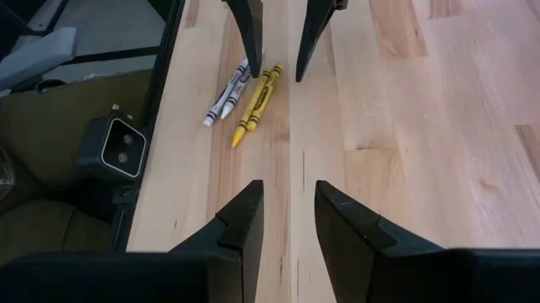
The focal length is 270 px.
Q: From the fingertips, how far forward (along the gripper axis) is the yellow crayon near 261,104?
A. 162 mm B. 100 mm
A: A
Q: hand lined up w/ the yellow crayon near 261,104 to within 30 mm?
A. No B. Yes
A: B
